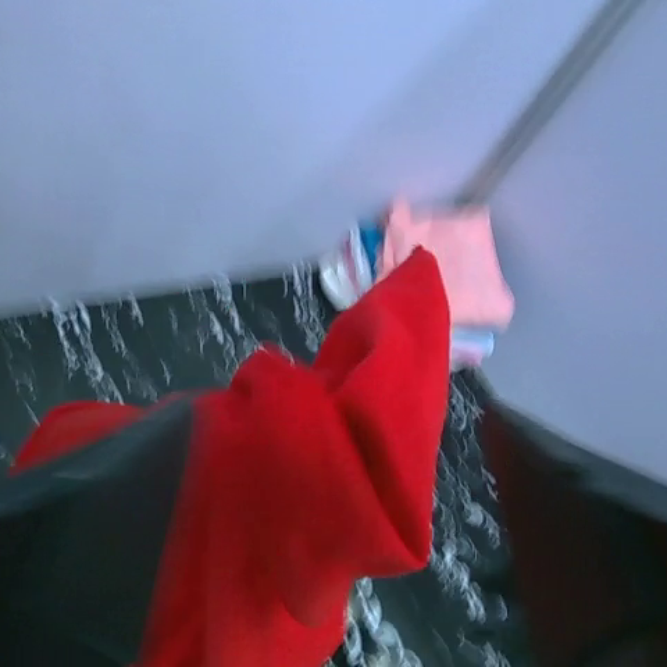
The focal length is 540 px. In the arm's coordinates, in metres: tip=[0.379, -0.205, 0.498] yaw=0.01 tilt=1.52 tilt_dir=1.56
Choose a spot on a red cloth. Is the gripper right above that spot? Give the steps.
Red cloth: at (305, 499)
Spot straight below the gripper: (122, 644)
Error right in the picture: about -0.010 m, ignoring height (the point only appears right of the landing spot because of the viewpoint)
Error up in the picture: about -0.029 m, ignoring height (the point only appears above the landing spot because of the viewpoint)
Picture right, in the arm's axes = (cos(yaw), sin(yaw)) = (cos(0.01), sin(0.01)) = (1.000, 0.010)
Picture up, in the arm's axes = (-sin(yaw), cos(yaw)) = (-0.010, 1.000)
Move = error right * picture right + error up * picture up = -0.010 * (1.000, 0.010) + (-0.029) * (-0.010, 1.000) = (-0.010, -0.029) m
New position = tip + move = (0.379, -0.205) + (-0.010, -0.029) = (0.369, -0.234) m
Distance to move = sqrt((-0.010)^2 + (-0.029)^2) = 0.031 m
Lined up (within 0.02 m)? 0.031 >= 0.02, so no
